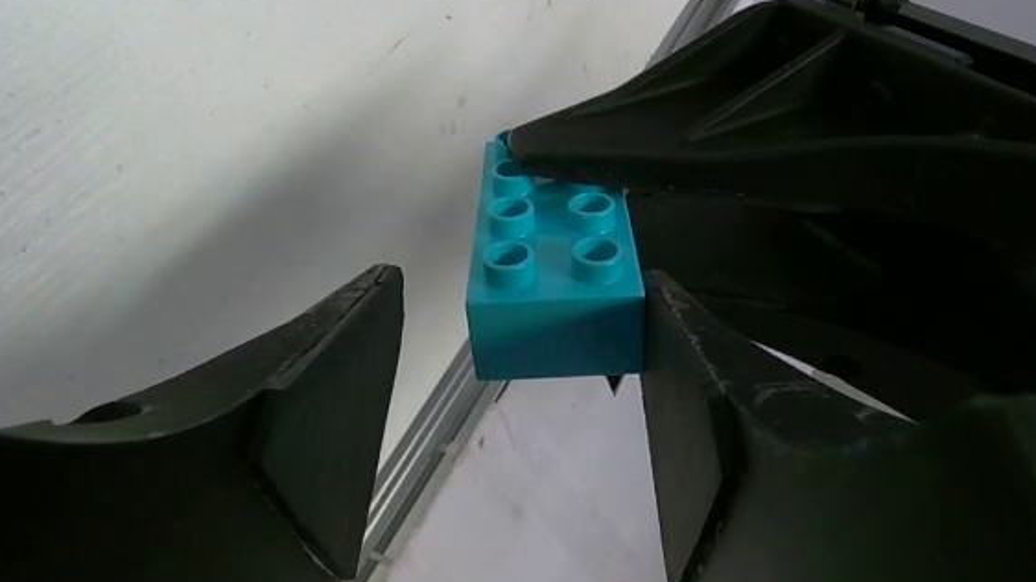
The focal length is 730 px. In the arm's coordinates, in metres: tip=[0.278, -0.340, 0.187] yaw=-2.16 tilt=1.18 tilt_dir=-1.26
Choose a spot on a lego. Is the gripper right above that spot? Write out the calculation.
Lego: at (553, 284)
Where the gripper would land: (115, 228)
Gap right in the image: about -0.010 m, ignoring height (the point only appears right of the landing spot because of the viewpoint)
Gap up in the image: about 0.003 m
Image right, in the arm's axes = (cos(yaw), sin(yaw)) = (cos(-2.16), sin(-2.16)) = (-0.556, -0.831)
Image up, in the arm's axes = (-sin(yaw), cos(yaw)) = (0.831, -0.556)
Move = gap right * image right + gap up * image up = -0.010 * (-0.556, -0.831) + 0.003 * (0.831, -0.556) = (0.008, 0.007) m
New position = tip + move = (0.278, -0.340) + (0.008, 0.007) = (0.286, -0.333) m
Length of the move = sqrt(0.008^2 + 0.007^2) = 0.011 m
Lined up (within 0.02 m)? 0.011 < 0.02, so yes
